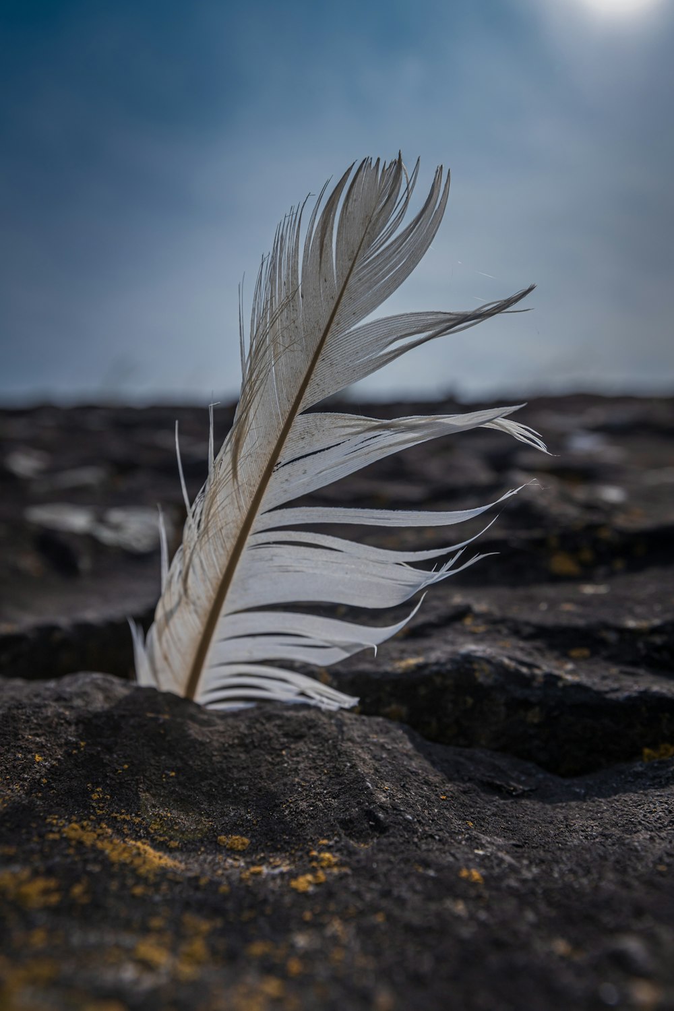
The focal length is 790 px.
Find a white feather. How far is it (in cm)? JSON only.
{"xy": [307, 457], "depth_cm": 18.3}
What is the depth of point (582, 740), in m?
0.186
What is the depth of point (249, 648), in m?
0.199
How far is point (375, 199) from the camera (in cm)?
16.6
